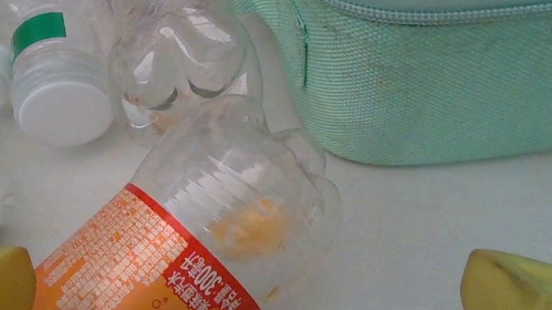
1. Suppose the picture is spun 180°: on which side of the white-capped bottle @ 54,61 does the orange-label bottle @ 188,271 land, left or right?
Left
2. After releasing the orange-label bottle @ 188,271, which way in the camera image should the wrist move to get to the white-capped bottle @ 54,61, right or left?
Left
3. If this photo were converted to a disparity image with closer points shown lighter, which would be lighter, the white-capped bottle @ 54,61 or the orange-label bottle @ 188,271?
The orange-label bottle
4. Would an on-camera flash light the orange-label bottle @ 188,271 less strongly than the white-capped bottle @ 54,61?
No
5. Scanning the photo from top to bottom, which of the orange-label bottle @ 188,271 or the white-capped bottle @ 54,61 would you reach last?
The orange-label bottle
